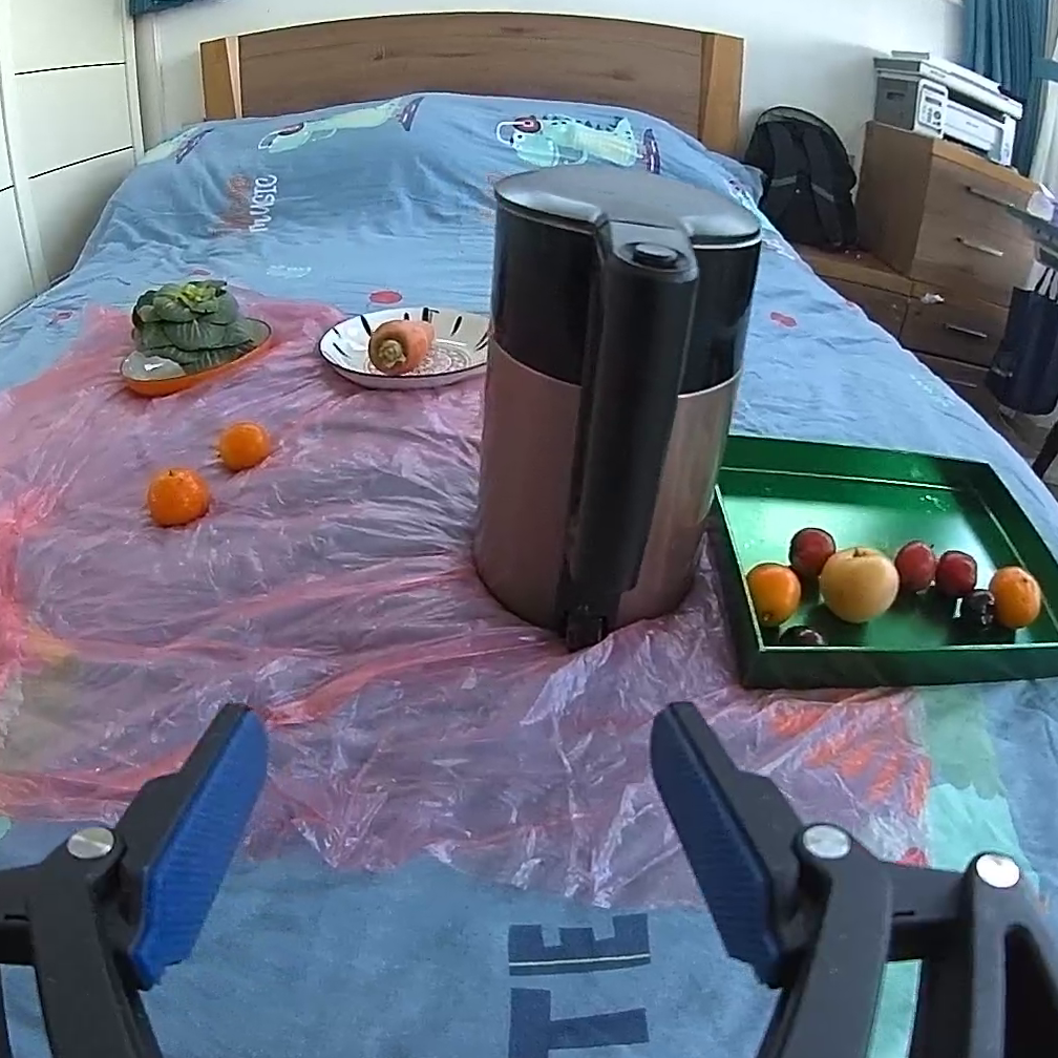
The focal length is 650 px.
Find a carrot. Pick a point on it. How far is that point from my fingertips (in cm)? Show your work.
Where the fingertips would meet: pixel (462, 718), depth: about 12.9 cm
Carrot: pixel (398, 345), depth: about 53.0 cm
Forward = object depth - fingertip depth = 53.0 - 12.9 = 40.1 cm
Right of the fingertips: about -5.1 cm
Down from the fingertips: about -20.1 cm
Total distance = sqrt(forward^2 + right^2 + down^2) = sqrt(40.1^2 + (-5.1)^2 + (-20.1)^2) = 45.1 cm
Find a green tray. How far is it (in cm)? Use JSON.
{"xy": [870, 496], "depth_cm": 45.3}
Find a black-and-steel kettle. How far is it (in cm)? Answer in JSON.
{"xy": [625, 274], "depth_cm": 18.9}
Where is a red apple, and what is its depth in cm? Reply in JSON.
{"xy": [811, 544], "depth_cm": 37.7}
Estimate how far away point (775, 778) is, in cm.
27.3
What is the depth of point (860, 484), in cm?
46.5
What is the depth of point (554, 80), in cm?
144.2
